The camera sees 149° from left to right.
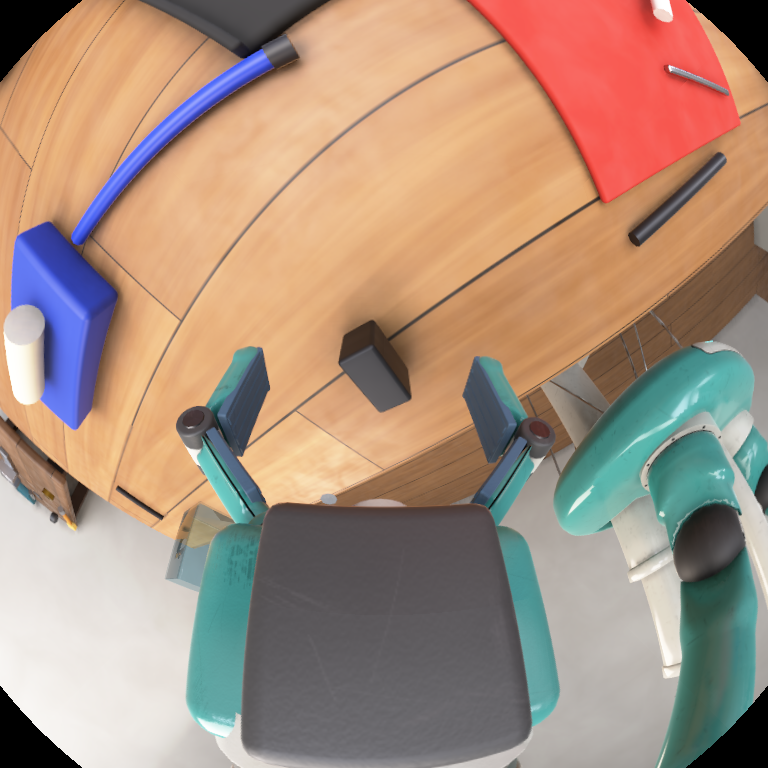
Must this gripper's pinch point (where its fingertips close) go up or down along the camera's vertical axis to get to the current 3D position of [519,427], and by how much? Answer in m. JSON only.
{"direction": "down", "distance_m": 0.022}

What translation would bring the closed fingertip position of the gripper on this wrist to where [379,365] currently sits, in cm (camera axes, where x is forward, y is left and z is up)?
(5.3, -0.4, 0.6)

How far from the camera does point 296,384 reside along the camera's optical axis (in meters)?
0.245

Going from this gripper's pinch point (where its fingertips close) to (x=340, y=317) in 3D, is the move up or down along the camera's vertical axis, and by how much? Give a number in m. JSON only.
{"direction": "up", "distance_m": 0.042}

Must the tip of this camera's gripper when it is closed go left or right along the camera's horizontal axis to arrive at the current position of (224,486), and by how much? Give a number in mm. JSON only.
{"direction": "left", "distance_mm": 41}

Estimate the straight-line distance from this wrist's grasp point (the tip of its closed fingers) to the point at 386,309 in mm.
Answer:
83

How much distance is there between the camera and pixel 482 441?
11.9 cm

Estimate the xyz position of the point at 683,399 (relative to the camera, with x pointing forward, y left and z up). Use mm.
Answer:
(242, -392, -20)

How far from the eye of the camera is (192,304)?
0.190 metres

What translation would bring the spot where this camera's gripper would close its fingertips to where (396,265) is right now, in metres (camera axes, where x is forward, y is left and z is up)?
(0.048, -0.016, 0.072)

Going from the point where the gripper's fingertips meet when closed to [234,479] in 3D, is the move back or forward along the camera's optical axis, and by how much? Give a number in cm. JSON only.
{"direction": "back", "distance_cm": 6.4}

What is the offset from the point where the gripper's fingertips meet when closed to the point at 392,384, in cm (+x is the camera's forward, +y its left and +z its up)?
(6.3, -1.3, -0.6)

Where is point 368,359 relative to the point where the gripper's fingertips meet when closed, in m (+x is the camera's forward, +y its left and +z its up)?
(0.049, 0.002, 0.009)

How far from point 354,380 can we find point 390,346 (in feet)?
0.131

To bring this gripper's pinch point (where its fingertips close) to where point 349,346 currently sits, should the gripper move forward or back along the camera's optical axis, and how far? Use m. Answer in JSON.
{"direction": "forward", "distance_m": 0.058}

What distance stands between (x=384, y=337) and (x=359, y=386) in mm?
41

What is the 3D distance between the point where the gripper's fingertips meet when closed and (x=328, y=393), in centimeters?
12.4

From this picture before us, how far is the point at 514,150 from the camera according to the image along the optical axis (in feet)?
0.430

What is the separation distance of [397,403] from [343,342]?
58 millimetres

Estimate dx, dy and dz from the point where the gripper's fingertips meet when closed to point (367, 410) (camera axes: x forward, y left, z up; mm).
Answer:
(131, 8, -30)
